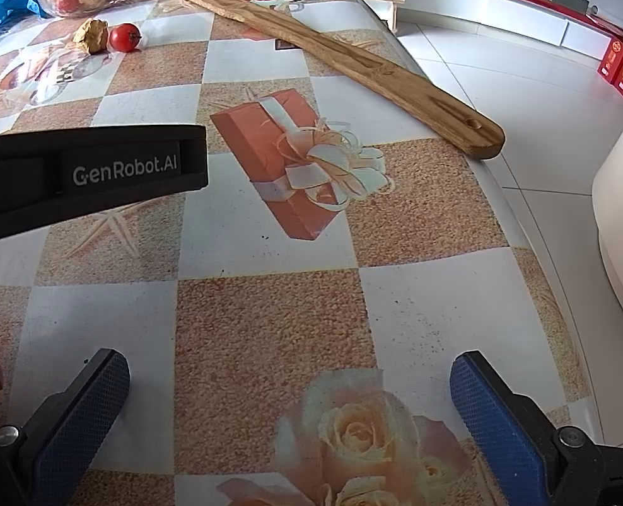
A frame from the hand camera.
[request] Could you work out the distance between point x=464, y=477 and point x=157, y=449?
A. 6 cm
B. 14 cm
C. 9 cm
[reply] C
[request] Find the distance between point x=565, y=79 and the camera.
A. 153 cm
B. 269 cm
[reply] A
[request] Can you measure point x=275, y=134 to point x=126, y=258?
A. 3 cm
B. 5 cm
C. 1 cm
D. 9 cm
[reply] D
[request] Point x=275, y=134 — depth?
A. 18 cm
B. 4 cm
C. 2 cm
D. 9 cm
[reply] A
[request] How far into the scene is point x=405, y=430, counting from the camera?
A. 5 cm
B. 10 cm
[reply] B
[request] how far away is point x=126, y=258 from the camera in this shot
A. 13 cm
B. 8 cm
C. 2 cm
D. 4 cm
[reply] A
